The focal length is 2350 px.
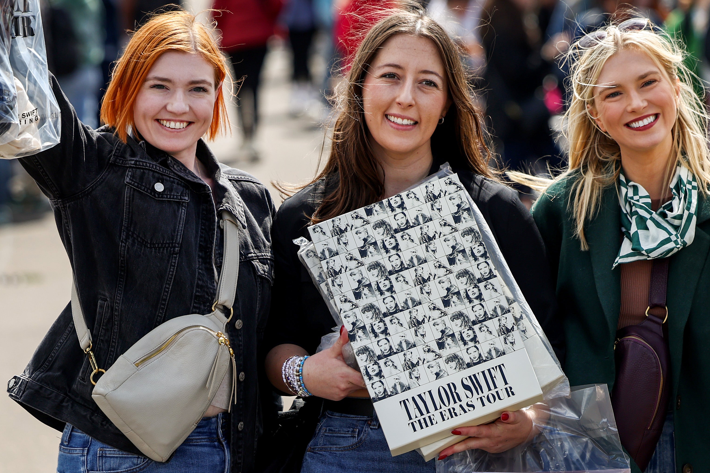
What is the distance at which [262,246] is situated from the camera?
18.6 feet

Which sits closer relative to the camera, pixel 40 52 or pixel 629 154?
pixel 40 52

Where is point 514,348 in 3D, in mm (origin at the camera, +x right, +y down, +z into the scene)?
(339, 238, 5001)

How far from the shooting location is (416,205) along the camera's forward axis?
5287mm

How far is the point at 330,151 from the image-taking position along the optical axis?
19.3ft

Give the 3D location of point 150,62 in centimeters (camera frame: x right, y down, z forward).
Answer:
(-48, -41, 548)

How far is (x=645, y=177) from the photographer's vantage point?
581cm

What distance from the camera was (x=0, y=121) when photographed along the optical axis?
447 cm

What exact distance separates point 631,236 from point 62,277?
39.4 feet

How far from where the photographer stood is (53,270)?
17.7 metres

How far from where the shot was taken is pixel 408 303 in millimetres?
5162

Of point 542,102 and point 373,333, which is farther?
point 542,102

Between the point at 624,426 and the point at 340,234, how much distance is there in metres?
0.85

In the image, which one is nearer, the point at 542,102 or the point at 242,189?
the point at 242,189

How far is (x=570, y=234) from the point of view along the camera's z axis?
225 inches

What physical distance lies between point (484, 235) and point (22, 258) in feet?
43.9

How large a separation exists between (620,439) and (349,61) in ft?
4.76

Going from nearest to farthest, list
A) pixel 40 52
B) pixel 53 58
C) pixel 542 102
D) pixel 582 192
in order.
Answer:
pixel 40 52, pixel 582 192, pixel 542 102, pixel 53 58

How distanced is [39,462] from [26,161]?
6.14 meters

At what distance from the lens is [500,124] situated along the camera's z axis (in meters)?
15.1

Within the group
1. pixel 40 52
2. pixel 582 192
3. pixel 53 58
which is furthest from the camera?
pixel 53 58

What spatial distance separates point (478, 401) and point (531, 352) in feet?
0.52

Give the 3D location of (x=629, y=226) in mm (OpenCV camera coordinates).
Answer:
(664, -24, 5662)
